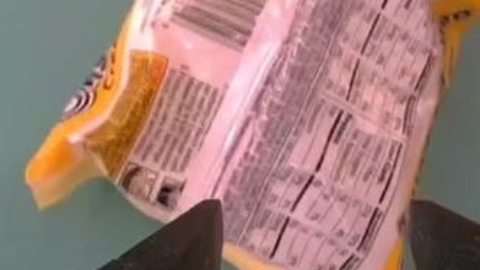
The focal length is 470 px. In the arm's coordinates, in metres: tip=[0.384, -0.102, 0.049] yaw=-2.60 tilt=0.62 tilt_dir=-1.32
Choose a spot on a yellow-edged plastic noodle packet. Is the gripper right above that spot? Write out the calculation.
Yellow-edged plastic noodle packet: pixel (271, 103)
Where the gripper would land: (295, 226)
Gap right in the image: about -0.009 m
Gap up in the image: about 0.031 m
Image right, in the arm's axes = (cos(yaw), sin(yaw)) = (cos(-2.60), sin(-2.60)) = (-0.857, -0.516)
Image up, in the arm's axes = (-sin(yaw), cos(yaw)) = (0.516, -0.857)
Move = gap right * image right + gap up * image up = -0.009 * (-0.857, -0.516) + 0.031 * (0.516, -0.857) = (0.024, -0.022) m
Target = tip + move = (0.384, -0.102) + (0.024, -0.022) = (0.408, -0.124) m
Distance to move = sqrt(0.024^2 + (-0.022)^2) = 0.033 m
Lined up (within 0.02 m)? 0.033 >= 0.02, so no
